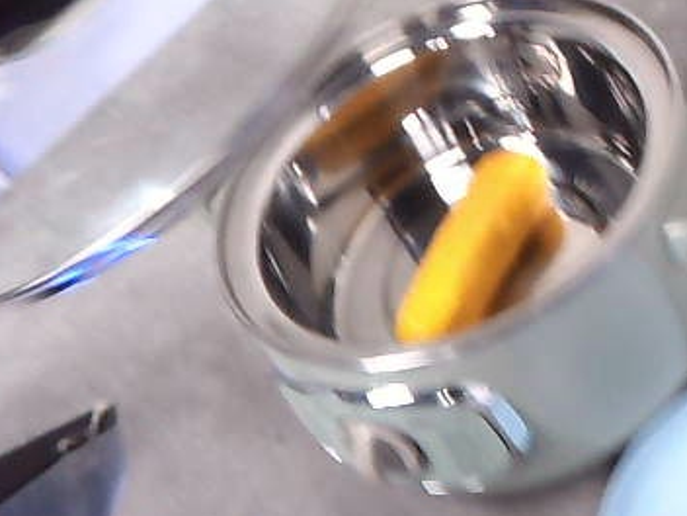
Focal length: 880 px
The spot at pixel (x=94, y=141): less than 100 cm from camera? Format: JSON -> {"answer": true}
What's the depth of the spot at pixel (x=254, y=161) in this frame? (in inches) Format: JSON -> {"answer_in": 18.4}
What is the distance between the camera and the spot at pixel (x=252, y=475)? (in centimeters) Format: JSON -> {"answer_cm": 52.3}
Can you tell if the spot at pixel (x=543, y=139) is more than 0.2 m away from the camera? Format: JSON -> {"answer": true}
